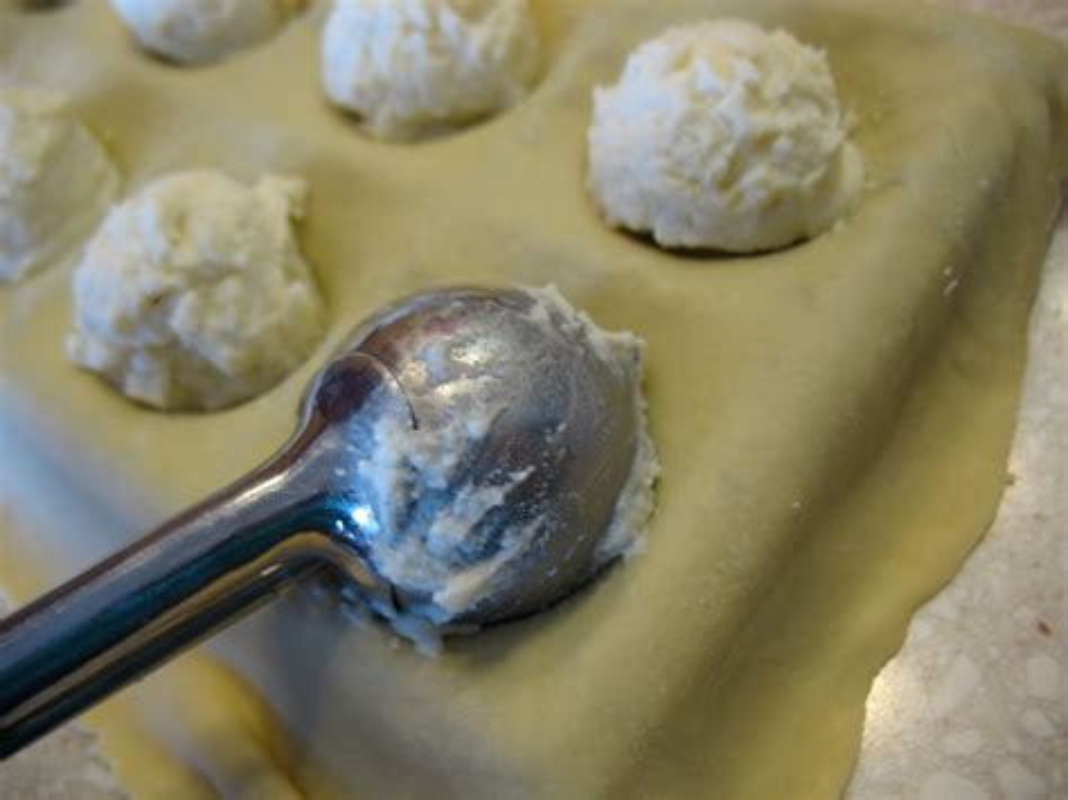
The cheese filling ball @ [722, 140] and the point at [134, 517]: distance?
4.3 in
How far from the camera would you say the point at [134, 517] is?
9.5 in
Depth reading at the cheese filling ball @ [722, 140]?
9.1 in
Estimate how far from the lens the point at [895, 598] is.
8.9 in
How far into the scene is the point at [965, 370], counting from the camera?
9.5 in
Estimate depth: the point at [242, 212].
9.7 in
